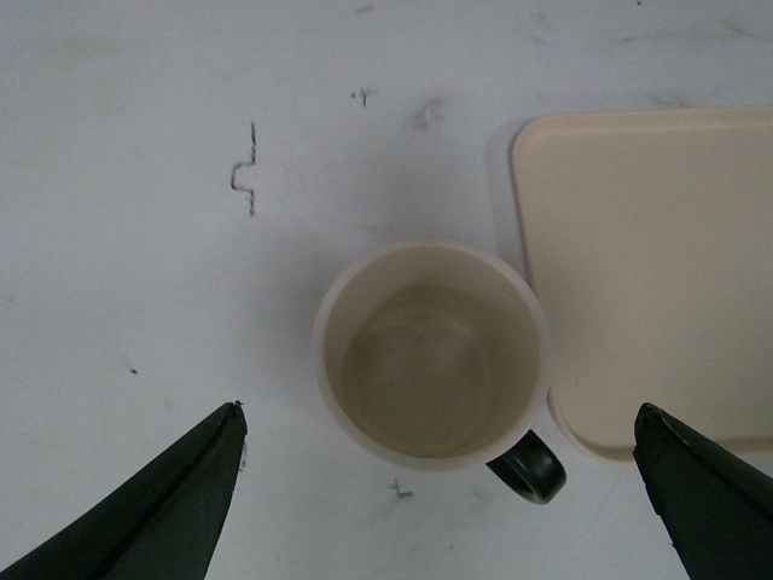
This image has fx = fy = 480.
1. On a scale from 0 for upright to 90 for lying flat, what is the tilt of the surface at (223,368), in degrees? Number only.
90
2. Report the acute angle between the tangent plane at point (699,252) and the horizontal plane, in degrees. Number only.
0
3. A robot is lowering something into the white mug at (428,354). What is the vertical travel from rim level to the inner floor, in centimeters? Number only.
8.5
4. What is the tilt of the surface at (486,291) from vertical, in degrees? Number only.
0
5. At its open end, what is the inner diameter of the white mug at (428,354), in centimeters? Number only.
8.9
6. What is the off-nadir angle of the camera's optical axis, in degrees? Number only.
20
